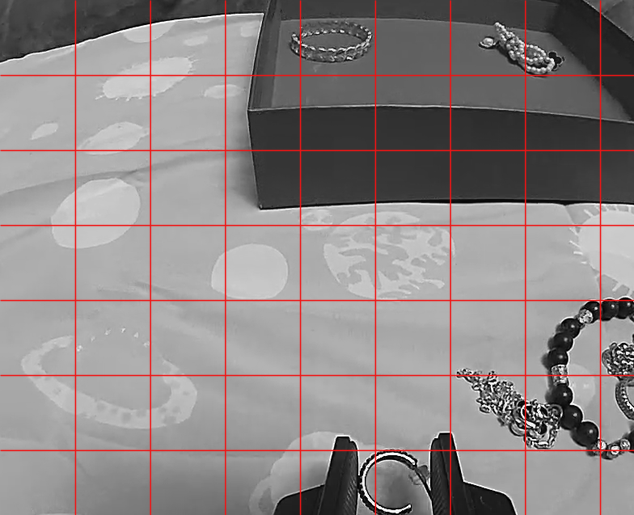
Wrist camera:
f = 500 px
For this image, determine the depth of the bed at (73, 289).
0.19 m
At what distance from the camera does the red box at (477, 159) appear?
0.20 m
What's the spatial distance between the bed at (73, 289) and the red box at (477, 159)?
0.18 m
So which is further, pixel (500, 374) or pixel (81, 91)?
pixel (81, 91)
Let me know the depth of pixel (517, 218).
0.21 m
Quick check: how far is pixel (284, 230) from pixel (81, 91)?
0.21 m
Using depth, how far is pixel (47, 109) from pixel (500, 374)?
0.32 m
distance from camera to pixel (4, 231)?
0.22 m
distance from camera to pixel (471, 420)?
0.15 m
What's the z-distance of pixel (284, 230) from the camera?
0.21 m
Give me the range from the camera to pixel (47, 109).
0.30 m
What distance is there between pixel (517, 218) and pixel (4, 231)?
0.25 m
